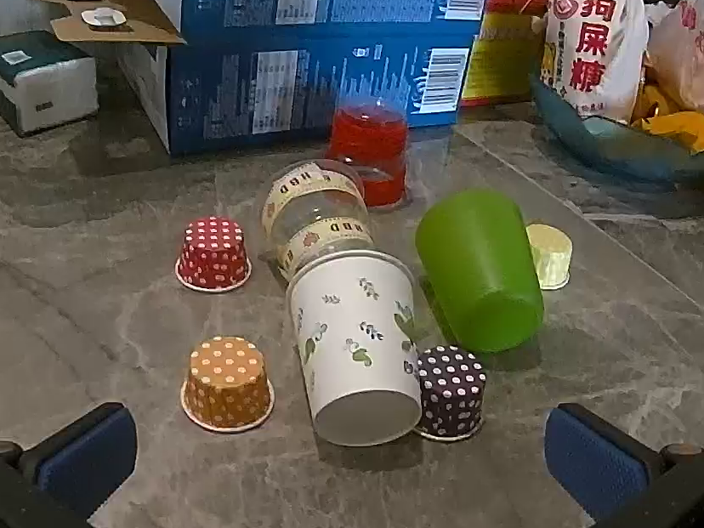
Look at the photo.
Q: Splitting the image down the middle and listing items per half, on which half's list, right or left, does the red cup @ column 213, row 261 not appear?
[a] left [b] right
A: b
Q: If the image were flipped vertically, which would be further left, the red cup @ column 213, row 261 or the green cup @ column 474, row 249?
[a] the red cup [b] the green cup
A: a
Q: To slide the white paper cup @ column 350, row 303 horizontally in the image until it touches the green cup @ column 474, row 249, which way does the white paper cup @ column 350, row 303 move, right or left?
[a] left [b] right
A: b
